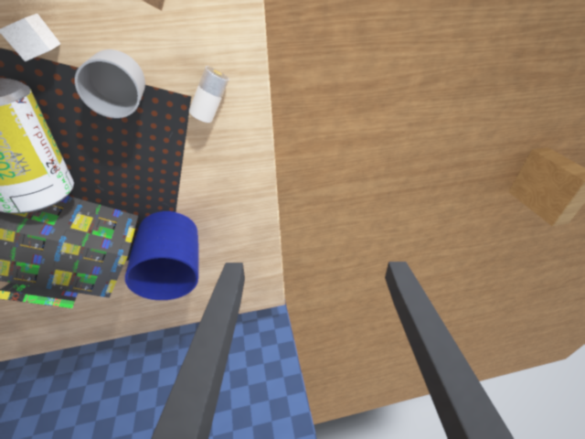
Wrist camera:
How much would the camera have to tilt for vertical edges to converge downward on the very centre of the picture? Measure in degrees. 43
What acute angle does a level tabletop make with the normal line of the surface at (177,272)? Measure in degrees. 1
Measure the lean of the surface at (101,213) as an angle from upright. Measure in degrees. 0
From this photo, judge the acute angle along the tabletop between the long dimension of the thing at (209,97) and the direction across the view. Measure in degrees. 59
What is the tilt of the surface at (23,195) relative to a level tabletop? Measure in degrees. 18
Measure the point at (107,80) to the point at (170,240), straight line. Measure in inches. 7.3
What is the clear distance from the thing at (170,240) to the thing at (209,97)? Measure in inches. 5.9
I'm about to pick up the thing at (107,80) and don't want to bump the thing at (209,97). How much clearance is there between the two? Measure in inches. 1.8
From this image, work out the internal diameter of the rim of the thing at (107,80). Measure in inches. 1.9
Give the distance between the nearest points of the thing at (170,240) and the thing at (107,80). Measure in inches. 5.8
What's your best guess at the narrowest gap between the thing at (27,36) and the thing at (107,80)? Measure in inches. 1.0
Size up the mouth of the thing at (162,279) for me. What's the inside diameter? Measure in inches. 3.2
